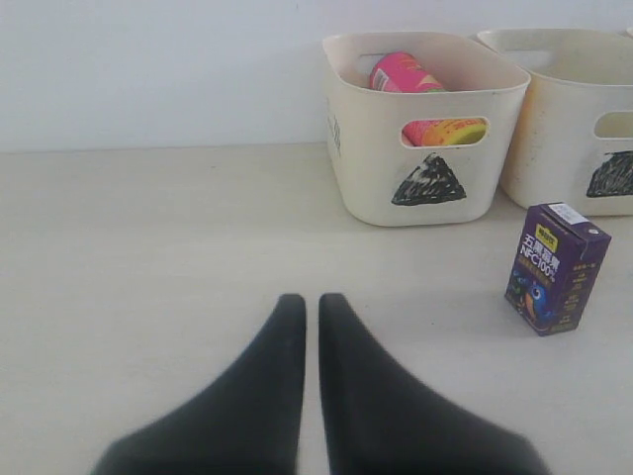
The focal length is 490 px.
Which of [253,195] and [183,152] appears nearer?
[253,195]

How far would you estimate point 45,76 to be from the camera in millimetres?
619

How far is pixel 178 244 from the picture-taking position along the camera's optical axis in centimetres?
48.1

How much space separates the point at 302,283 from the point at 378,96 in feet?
0.571

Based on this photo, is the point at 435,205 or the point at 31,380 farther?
the point at 435,205

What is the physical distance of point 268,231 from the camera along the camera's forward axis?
0.502m

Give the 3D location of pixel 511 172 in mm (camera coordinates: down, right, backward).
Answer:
(-46, 211, -522)

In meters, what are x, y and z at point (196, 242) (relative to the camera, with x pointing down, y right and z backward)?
(0.027, -0.117, -0.484)

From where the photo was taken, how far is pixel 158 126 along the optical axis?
0.667m

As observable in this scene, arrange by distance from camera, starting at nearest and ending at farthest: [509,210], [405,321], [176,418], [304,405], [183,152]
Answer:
[176,418] → [304,405] → [405,321] → [509,210] → [183,152]

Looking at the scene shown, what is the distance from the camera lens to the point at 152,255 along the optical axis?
467 mm

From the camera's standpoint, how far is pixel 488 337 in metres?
0.372

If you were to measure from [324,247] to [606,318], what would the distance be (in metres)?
0.242

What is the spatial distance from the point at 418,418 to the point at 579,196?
19.63 inches

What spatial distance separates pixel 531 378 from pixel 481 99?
22.5 cm

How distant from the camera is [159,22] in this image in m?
0.597

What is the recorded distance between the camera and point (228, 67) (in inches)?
24.94

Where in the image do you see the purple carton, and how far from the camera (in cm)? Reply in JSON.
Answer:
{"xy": [555, 268], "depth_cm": 34.5}
